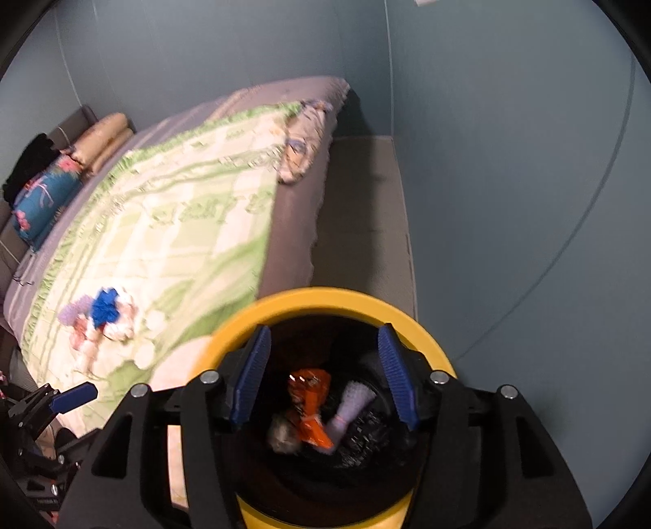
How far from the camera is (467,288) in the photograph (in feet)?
1.200

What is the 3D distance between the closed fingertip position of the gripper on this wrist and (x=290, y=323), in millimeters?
150

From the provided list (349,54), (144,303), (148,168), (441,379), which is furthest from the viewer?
(349,54)

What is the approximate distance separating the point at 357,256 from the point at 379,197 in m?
0.361

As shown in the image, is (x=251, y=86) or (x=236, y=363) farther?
(x=251, y=86)

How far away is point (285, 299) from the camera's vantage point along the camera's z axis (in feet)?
0.852

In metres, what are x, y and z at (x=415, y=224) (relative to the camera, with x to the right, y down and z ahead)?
(0.330, -0.148, 0.873)

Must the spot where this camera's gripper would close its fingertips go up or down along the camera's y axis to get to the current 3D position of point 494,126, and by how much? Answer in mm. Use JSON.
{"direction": "up", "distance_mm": 212}

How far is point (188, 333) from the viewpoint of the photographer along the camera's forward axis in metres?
0.326

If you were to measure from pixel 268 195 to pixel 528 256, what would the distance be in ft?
1.496

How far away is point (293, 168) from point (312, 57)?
3.721 ft

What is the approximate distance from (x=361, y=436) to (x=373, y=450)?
1.38 inches

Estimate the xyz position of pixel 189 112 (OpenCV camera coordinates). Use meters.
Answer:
(-0.923, -1.030, 1.281)

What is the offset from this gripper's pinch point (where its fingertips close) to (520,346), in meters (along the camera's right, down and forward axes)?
(0.202, 0.049, 0.062)

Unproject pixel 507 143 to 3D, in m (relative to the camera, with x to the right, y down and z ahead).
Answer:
(0.211, -0.141, 0.208)

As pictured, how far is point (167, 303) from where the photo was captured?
36.5 centimetres

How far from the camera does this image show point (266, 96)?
1.023 meters

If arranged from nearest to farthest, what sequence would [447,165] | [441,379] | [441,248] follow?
[441,379]
[447,165]
[441,248]

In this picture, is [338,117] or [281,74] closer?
[281,74]

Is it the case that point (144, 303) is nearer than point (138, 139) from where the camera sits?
Yes

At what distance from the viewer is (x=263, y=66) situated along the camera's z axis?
1155 mm

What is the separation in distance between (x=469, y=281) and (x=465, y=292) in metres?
0.025

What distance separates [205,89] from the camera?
1.274 meters

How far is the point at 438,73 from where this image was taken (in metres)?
0.393

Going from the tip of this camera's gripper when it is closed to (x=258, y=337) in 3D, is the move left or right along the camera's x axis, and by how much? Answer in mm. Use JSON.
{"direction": "left", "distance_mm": 31}

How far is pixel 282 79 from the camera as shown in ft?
4.056

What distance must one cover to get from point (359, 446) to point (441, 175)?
0.579 metres
